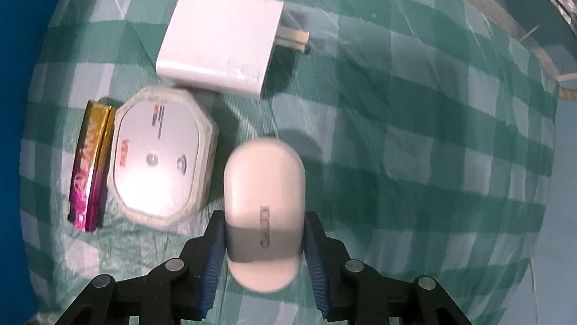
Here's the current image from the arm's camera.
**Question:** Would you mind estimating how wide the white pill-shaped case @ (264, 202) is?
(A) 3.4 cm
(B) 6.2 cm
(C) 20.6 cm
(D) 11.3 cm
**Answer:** A

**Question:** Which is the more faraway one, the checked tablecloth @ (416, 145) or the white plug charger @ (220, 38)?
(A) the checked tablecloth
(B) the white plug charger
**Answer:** A

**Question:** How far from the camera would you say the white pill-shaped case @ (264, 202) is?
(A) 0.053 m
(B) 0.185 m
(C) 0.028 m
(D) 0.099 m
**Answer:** D

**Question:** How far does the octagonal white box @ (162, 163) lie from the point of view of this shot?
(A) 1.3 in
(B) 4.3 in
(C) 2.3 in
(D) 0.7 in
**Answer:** B

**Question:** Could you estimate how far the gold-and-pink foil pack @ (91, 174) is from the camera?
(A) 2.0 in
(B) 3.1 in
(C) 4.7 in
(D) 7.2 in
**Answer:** C

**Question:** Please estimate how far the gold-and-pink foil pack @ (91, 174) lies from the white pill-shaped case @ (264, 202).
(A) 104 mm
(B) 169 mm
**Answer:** A

